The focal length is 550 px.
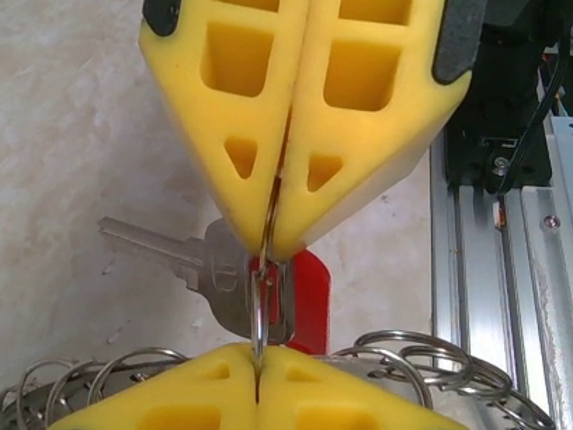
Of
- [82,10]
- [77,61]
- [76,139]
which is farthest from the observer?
[82,10]

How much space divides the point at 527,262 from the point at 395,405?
321 millimetres

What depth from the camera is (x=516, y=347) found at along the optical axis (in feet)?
1.09

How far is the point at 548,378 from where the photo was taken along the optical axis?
0.32m

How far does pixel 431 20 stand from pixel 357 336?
281 mm

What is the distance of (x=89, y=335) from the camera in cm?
35.4

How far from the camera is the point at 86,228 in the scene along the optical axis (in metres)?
0.40

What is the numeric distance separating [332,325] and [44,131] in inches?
11.82

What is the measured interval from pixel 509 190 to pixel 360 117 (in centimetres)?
34.2

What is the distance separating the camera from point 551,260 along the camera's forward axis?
0.36 meters

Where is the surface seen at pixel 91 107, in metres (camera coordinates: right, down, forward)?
(-0.173, -0.096, 0.477)

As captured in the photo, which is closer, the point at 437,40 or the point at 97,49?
the point at 437,40

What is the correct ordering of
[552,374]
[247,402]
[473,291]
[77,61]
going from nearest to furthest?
[247,402]
[552,374]
[473,291]
[77,61]

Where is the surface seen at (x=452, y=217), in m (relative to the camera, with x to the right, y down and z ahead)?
(0.115, 0.001, 0.392)

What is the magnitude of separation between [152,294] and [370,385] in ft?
1.00

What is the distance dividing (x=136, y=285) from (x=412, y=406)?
1.052ft

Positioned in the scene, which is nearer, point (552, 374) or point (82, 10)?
point (552, 374)

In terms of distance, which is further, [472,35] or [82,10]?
[82,10]

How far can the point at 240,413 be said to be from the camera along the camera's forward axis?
71 millimetres

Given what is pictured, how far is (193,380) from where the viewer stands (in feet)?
0.26

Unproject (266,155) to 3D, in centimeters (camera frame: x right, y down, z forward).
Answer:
(-0.3, -0.9, 8.3)

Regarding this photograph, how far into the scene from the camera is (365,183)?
0.09 meters

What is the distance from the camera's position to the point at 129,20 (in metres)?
0.55
